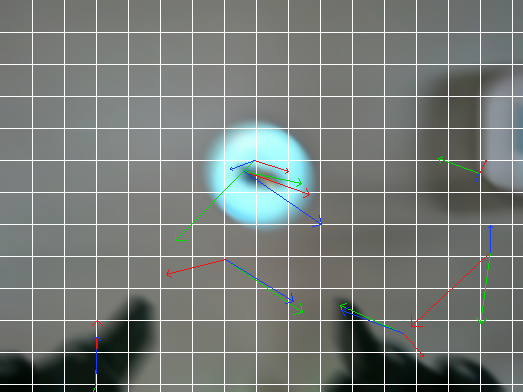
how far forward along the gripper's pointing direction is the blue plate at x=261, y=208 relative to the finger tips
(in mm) 447 mm
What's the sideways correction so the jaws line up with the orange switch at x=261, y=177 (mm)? 6 mm to the right
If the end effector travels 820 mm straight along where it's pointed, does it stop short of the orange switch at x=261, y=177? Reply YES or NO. NO
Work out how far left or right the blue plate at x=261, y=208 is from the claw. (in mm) 4 mm to the right
